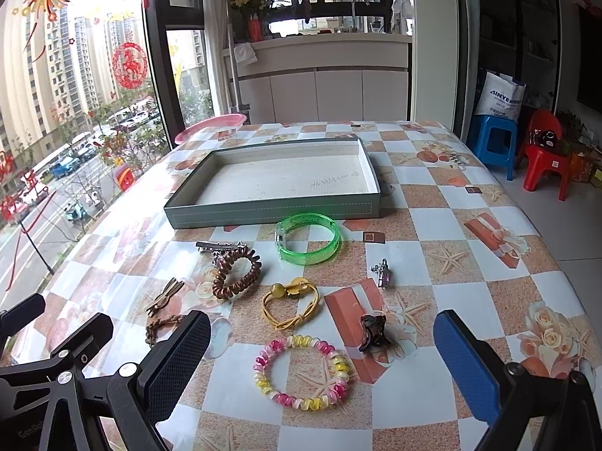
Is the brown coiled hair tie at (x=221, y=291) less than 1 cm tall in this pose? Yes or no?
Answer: no
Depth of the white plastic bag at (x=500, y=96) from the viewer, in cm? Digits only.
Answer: 119
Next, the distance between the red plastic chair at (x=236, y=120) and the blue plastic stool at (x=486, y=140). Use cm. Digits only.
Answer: 155
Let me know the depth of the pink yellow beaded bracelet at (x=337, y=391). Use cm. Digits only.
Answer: 16
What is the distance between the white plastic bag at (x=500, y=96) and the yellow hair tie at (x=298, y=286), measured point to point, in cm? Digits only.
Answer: 174
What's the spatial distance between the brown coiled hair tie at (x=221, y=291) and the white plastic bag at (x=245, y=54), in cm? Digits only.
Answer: 163
